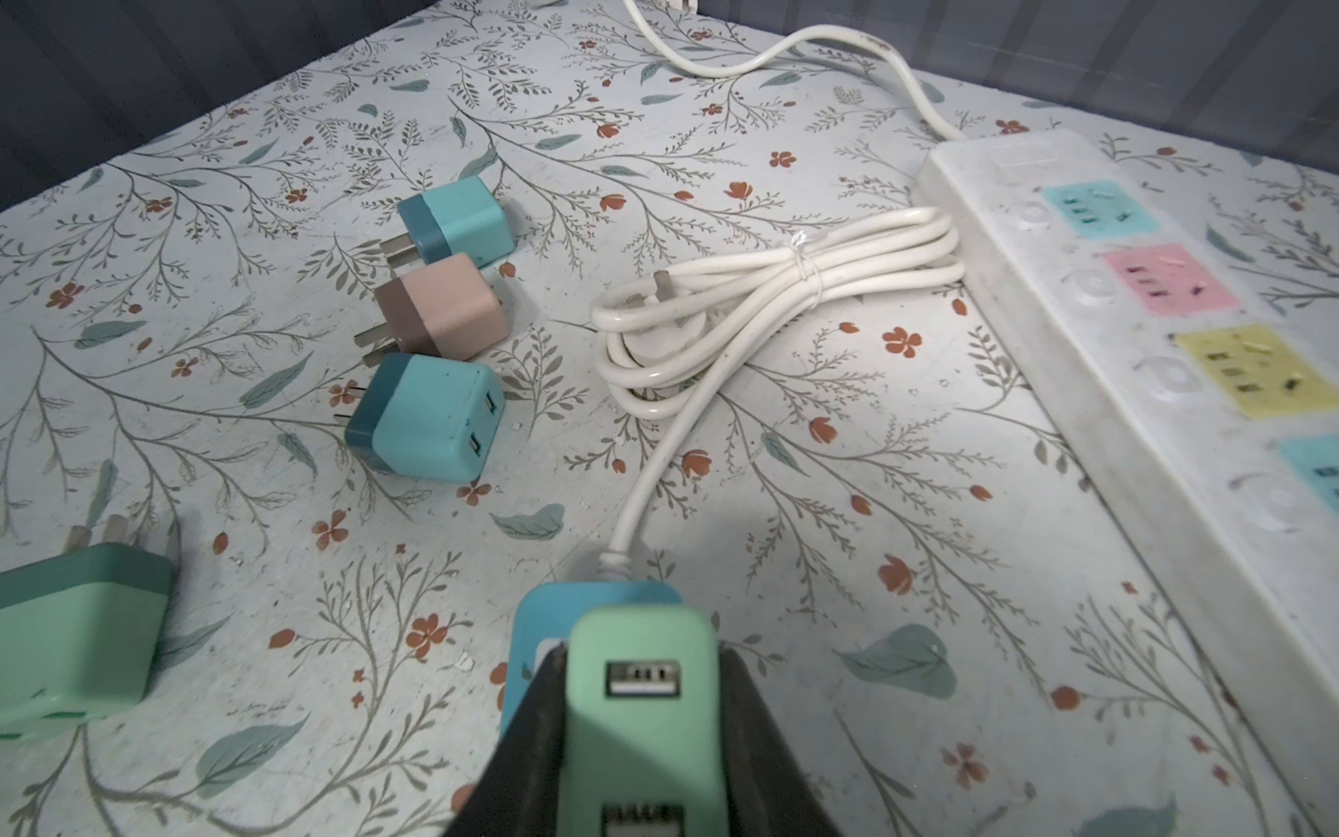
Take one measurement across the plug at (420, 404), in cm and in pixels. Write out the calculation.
Physical size ≈ 4.3 cm
Opposite edges: (410, 476), (428, 357)
Size in the image = sqrt((428 - 410)^2 + (476 - 357)^2) = 120 px
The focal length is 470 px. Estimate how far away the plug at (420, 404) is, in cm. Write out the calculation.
Depth = focal length * physical size / size in the image = 470 * 4.3 / 120 = 16.8 cm
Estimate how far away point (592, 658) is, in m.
0.079
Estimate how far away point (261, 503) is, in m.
0.187
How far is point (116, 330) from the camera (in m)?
0.243
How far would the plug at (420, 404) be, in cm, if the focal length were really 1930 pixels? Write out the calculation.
Depth = focal length * physical size / size in the image = 1930 * 4.3 / 120 = 69.2 cm
